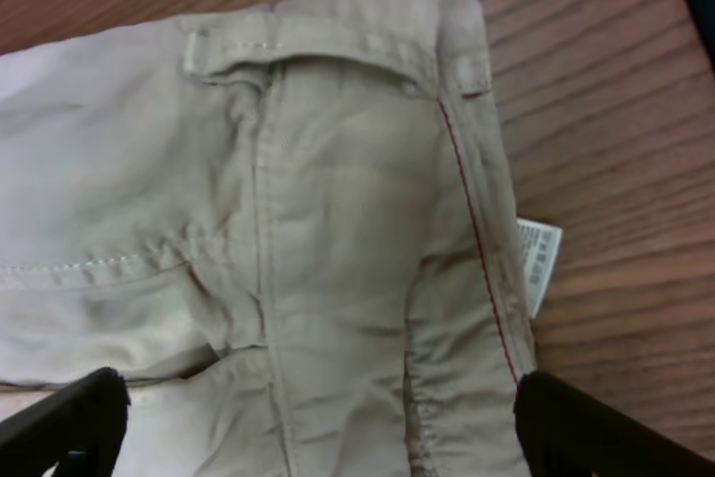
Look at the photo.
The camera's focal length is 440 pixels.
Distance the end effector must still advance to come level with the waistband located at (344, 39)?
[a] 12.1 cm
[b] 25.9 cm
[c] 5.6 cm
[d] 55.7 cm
a
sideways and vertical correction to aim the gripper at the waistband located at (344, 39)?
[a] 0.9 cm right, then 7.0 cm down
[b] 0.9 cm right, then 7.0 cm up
b
